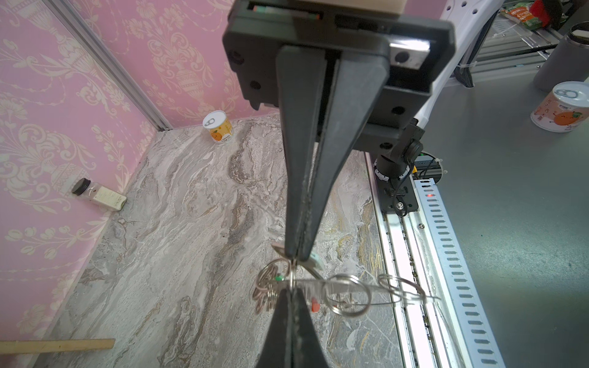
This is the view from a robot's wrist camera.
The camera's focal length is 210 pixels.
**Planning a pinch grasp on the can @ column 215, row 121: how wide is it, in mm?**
67 millimeters

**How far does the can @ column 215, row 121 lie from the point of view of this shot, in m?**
0.622 meters

